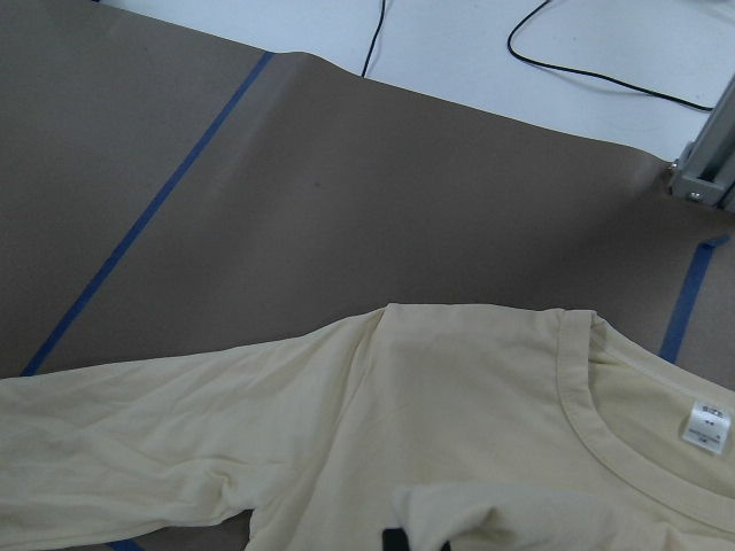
Which lies at a shorter distance from the camera: point [71, 91] or point [110, 382]?
point [110, 382]
Given point [660, 148] and point [516, 183], return the one closer to the camera.
point [516, 183]
Determine whether point [593, 108] or point [657, 192] is closer to the camera.
point [657, 192]
Report the depth value at point [585, 90]. Give it in mm. Just the number.
562
Could you work out the distance between point [516, 183] and point [110, 382]? Give it in mm. Just the number.
332
